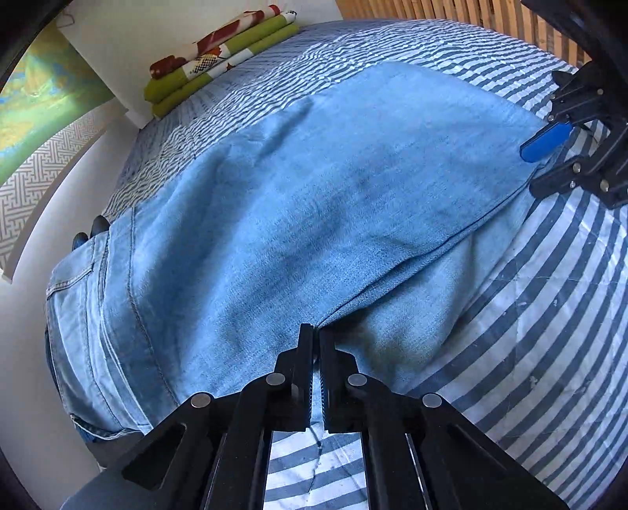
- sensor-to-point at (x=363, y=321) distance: 0.151m
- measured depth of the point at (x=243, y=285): 0.173m
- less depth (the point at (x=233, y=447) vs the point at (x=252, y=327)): the point at (x=233, y=447)
